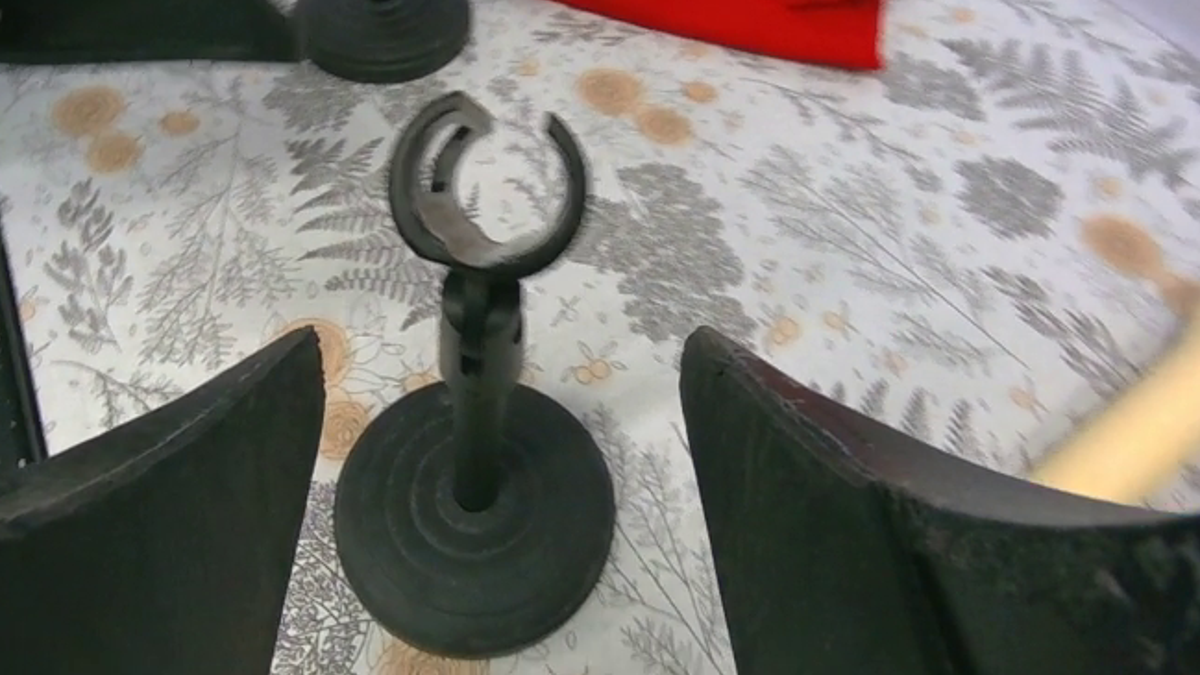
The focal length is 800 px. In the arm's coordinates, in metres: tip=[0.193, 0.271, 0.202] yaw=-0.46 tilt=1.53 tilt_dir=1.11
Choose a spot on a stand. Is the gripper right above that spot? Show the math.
Stand: at (472, 509)
Going straight down, the gripper lands at: (496, 596)
Gap right in the image ~ -0.009 m
Gap up in the image ~ 0.030 m
Image right, in the arm's axes = (cos(yaw), sin(yaw)) = (cos(-0.46), sin(-0.46)) = (0.896, -0.444)
Image up, in the arm's axes = (-sin(yaw), cos(yaw)) = (0.444, 0.896)
Move = gap right * image right + gap up * image up = -0.009 * (0.896, -0.444) + 0.030 * (0.444, 0.896) = (0.005, 0.031) m
Goal = tip + move = (0.193, 0.271) + (0.005, 0.031) = (0.198, 0.302) m
Distance to move = sqrt(0.005**2 + 0.031**2) = 0.031 m
Lined up (within 0.02 m)? 0.031 >= 0.02, so no
